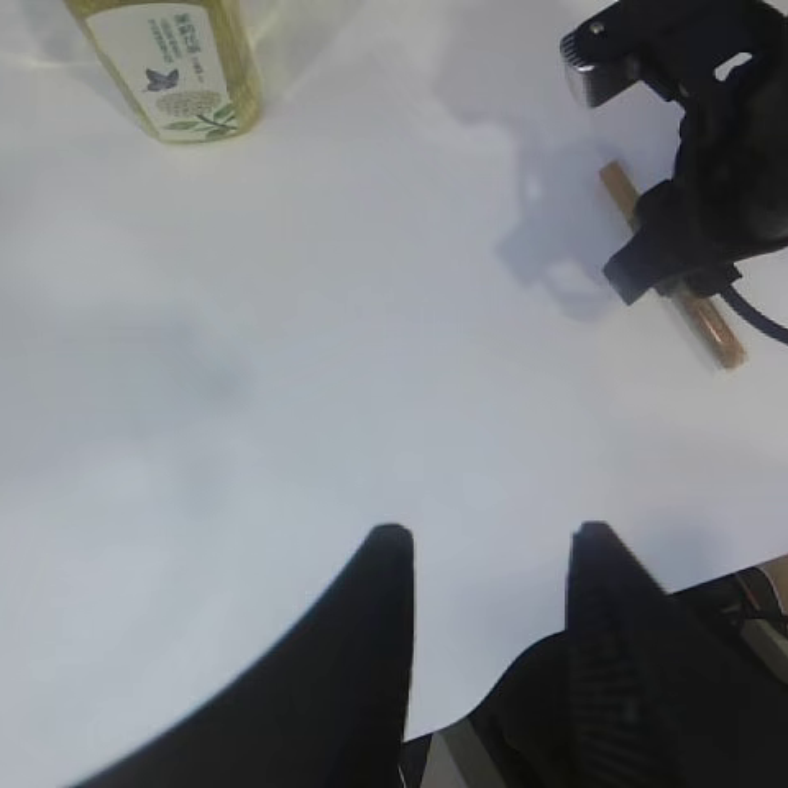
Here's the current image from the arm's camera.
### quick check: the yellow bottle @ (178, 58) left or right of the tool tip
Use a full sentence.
To bring the tool in line with the yellow bottle @ (178, 58), nudge it left.

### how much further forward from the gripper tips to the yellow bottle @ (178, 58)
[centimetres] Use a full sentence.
The forward distance from the fingertips along the gripper's pointing direction to the yellow bottle @ (178, 58) is 25.6 cm.

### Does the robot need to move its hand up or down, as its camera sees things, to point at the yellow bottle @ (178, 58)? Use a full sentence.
In the wrist camera image, pointing straight at the yellow bottle @ (178, 58) requires the gripper to move up.

